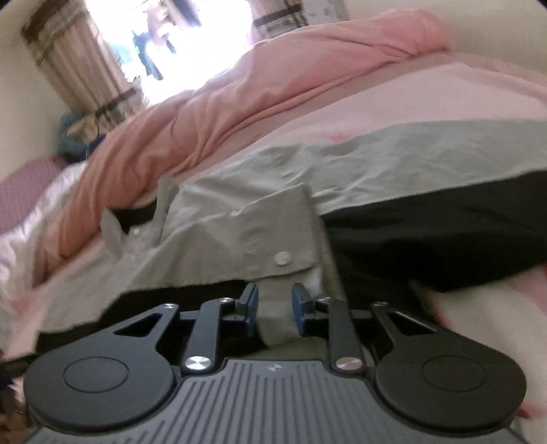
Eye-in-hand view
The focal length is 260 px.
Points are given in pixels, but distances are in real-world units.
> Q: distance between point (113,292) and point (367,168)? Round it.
Close to 32 cm.
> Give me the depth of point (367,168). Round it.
23 cm, roughly.
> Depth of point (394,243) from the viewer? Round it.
Somewhere near 14 cm.
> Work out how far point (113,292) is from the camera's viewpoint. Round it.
About 27 cm.
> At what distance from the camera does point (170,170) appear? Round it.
Looks like 56 cm.
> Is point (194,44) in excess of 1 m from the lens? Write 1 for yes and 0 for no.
1
